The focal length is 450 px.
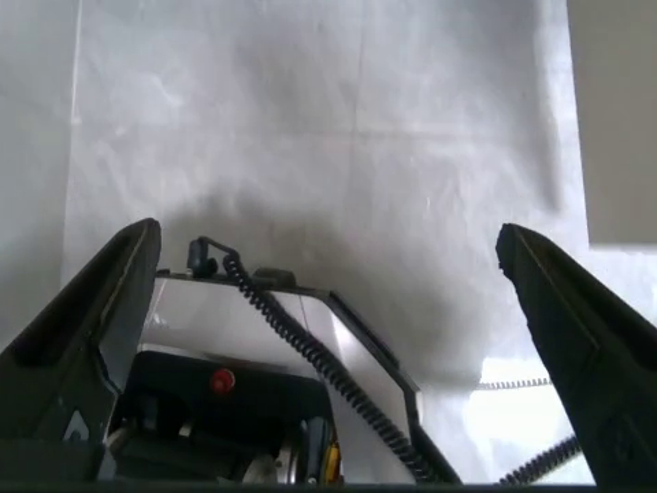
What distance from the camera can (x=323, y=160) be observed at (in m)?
0.768

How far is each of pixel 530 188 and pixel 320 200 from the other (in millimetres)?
329

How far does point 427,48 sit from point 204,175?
43.7 cm

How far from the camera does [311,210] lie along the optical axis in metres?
0.773

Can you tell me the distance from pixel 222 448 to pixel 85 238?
0.548 metres

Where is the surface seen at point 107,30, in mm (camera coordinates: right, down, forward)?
(-424, -414, 825)

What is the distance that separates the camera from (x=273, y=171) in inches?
30.86

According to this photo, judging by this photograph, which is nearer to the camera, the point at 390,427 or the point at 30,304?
the point at 390,427

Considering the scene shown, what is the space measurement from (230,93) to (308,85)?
14.3 centimetres

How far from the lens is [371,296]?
0.757 meters

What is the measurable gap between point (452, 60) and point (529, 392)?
0.534 meters

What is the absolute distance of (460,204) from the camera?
2.379ft

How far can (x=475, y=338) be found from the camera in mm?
724

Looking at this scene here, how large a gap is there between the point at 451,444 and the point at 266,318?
0.423 metres

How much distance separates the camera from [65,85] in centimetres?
81.8

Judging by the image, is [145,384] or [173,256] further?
[173,256]

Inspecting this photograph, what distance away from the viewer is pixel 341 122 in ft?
2.497

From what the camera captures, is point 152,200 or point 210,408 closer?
point 210,408

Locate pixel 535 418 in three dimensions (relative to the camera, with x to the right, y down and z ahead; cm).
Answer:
(32.1, 26.7, 71.4)

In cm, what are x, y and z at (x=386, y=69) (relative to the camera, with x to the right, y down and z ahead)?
(9.5, -29.2, 74.2)

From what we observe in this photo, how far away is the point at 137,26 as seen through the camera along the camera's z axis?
0.815 metres
